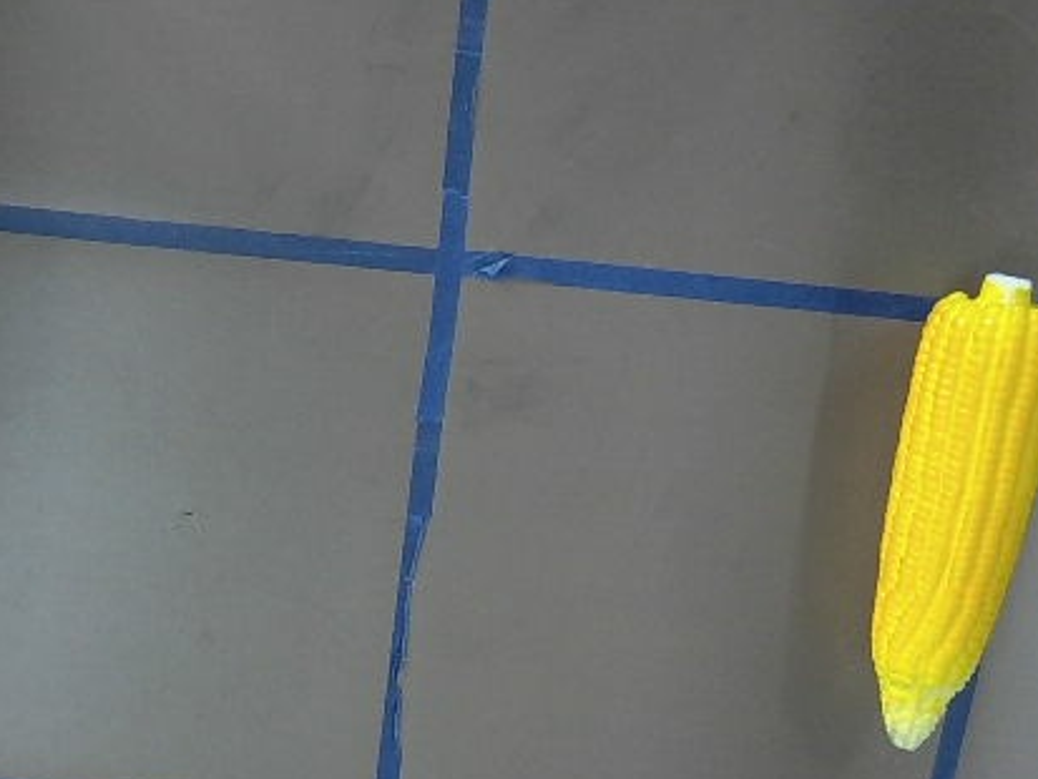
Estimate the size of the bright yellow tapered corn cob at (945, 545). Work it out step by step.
Physical size: about 18.6 cm
Edges: (897, 741), (1013, 278)
Size in pixels = sqrt((1013 - 897)^2 + (741 - 278)^2) = 477 px
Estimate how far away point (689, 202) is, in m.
0.444
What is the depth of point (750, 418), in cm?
46.4
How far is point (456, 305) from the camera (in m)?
0.452
